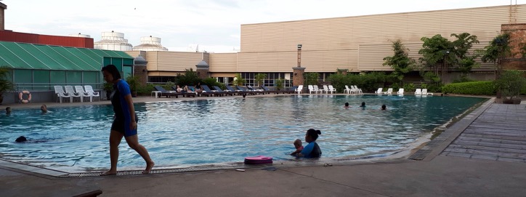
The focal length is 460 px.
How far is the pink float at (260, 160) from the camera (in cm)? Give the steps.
Edges: (243, 161), (272, 159)
Physical size ≈ 41.0 cm
Size in the image = sqrt((272 - 243)^2 + (161 - 159)^2) = 29 px
Depth = focal length * physical size / size in the image = 460 * 41.0 / 29 = 650.3 cm
